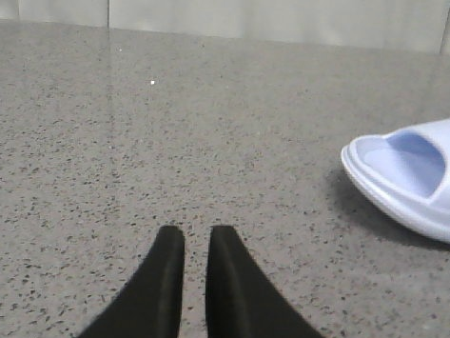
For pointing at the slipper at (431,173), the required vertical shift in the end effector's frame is down.
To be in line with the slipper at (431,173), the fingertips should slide 13.7 centimetres right.
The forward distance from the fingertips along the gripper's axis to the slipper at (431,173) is 14.8 centimetres.
